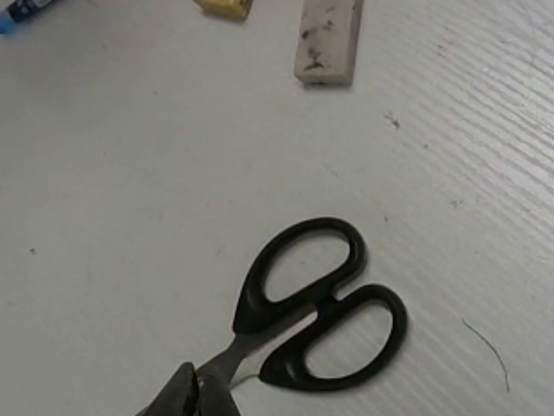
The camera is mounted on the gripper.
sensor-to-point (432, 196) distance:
0.259 m
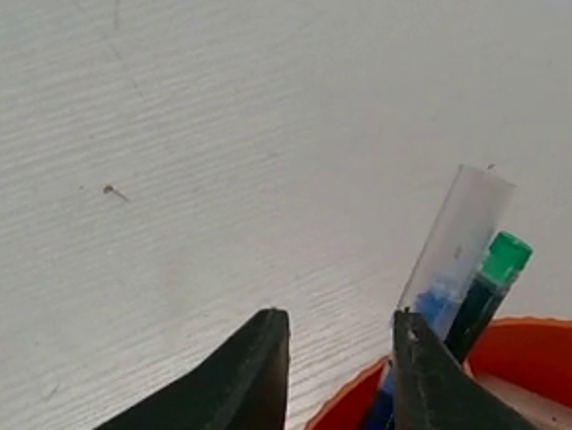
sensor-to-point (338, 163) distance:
0.309 m
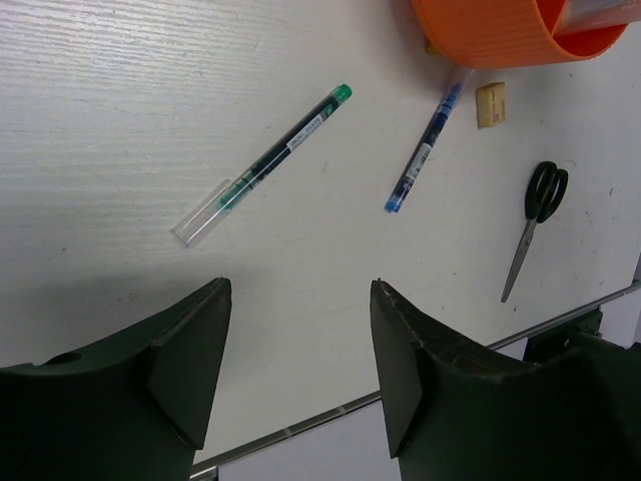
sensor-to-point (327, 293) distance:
0.294 m
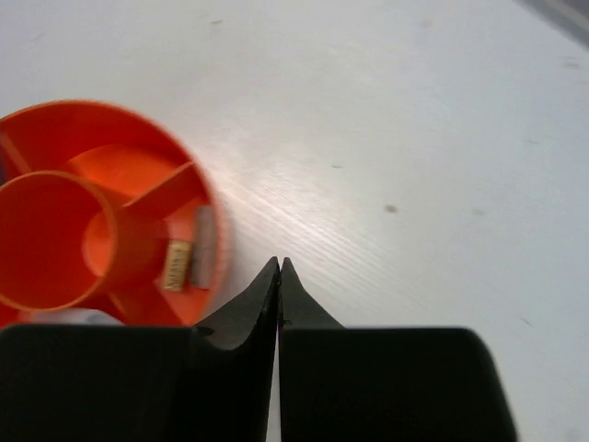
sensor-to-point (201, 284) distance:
0.228 m
